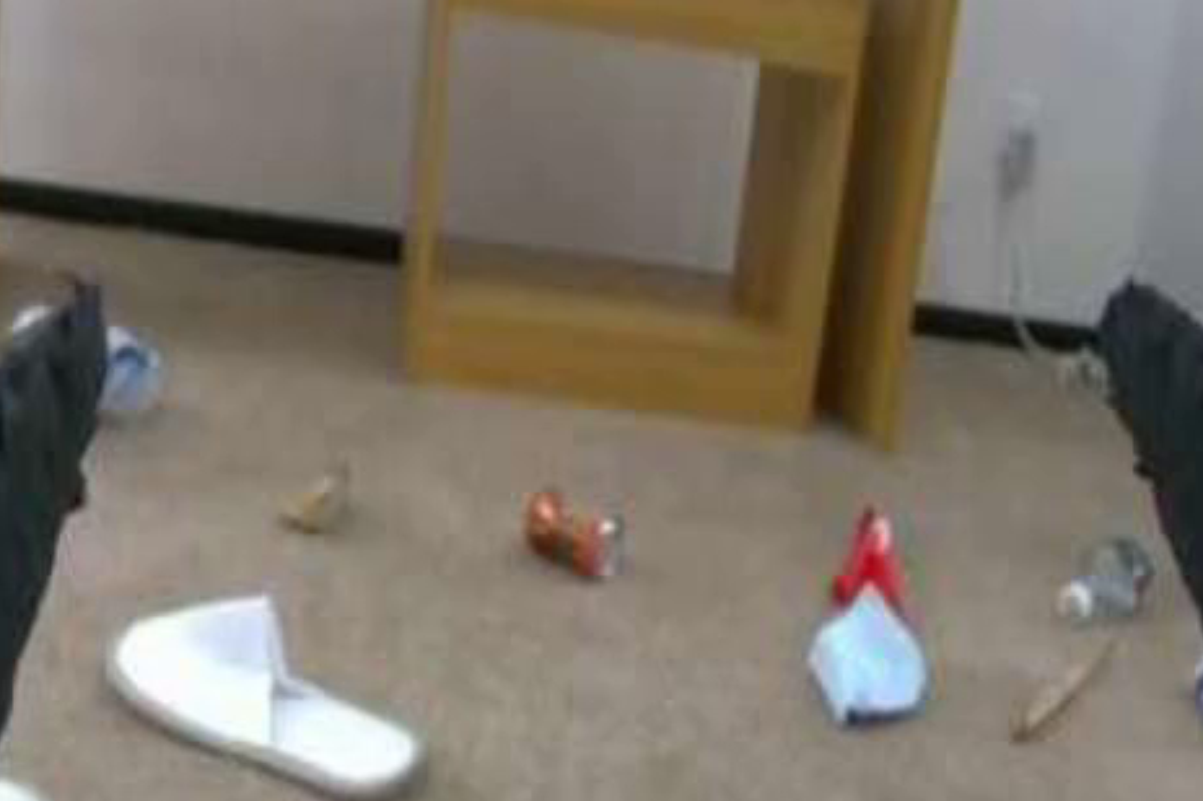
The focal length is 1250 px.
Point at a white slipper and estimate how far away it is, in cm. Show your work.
Position in the image: (203, 667)
Opposite edges: (149, 618), (403, 787)
Size in pixels = sqrt((403 - 149)^2 + (787 - 618)^2) = 305 px
Physical size: about 24.2 cm
Depth = focal length * physical size / size in pixels = 1250 * 24.2 / 305 = 99.2 cm
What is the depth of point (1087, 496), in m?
1.764
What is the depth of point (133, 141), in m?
2.177
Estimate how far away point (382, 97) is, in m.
2.226
